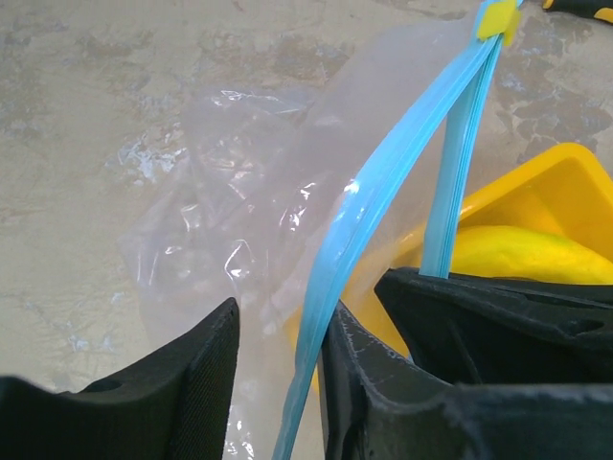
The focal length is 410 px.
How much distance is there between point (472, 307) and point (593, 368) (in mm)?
36

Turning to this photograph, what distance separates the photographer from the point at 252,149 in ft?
1.17

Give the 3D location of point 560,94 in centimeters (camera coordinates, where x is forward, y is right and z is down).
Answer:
(35.6, 22.1, -11.8)

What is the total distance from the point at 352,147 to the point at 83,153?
237mm

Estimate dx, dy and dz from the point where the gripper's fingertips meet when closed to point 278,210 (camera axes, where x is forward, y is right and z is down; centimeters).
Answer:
(20.0, -1.5, -4.2)

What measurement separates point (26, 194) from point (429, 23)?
1.274 ft

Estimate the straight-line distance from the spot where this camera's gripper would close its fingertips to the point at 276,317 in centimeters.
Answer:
19.4

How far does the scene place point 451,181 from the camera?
14.4 cm

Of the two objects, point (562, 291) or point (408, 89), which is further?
point (408, 89)

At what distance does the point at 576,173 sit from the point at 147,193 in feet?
1.10

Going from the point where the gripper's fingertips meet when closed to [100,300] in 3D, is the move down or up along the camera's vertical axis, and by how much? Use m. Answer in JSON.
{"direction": "down", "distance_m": 0.033}

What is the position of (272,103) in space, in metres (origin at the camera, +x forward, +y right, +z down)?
(0.363, -0.030, -0.111)

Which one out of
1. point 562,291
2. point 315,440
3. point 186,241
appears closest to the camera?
point 562,291

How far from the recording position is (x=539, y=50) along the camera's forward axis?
0.36 meters

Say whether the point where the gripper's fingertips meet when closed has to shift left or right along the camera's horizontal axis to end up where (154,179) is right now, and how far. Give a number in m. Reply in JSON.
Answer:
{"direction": "left", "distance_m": 0.123}

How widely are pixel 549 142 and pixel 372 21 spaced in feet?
0.62

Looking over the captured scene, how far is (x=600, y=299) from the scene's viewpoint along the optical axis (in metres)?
0.11

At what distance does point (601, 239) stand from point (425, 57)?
20.4 centimetres

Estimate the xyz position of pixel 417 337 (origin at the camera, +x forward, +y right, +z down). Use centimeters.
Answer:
(15.2, 4.1, 4.0)

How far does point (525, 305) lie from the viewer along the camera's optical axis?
117 mm

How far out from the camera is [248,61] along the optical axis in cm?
36.9

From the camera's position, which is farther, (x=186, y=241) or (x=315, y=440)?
(x=186, y=241)

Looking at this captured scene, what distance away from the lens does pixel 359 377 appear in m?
0.08

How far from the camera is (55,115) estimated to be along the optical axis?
36.7 cm

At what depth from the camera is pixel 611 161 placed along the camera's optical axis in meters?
0.35

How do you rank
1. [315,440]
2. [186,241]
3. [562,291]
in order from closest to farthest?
[562,291] < [315,440] < [186,241]
